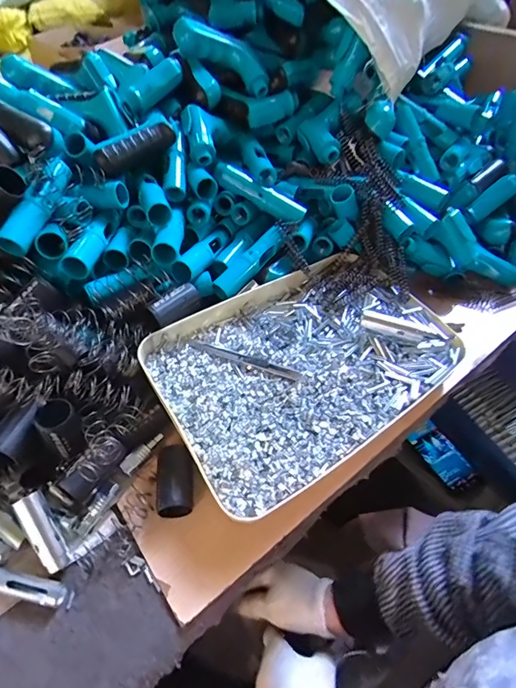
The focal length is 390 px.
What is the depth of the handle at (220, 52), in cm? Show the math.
Endpoints: (173, 27), (269, 80)
True size ≈ 15.5 cm
Size in the image = √((269 - 173)² + (80 - 27)²) = 110 px
Depth = focal length × true size / size in the image = 390 × 15.5 / 110 = 55.0 cm
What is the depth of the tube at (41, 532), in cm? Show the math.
Endpoints: (24, 496), (62, 570)
True size ≈ 7.3 cm
Size in the image = √((62 - 24)² + (570 - 496)²) = 83 px
Depth = focal length × true size / size in the image = 390 × 7.3 / 83 = 34.3 cm
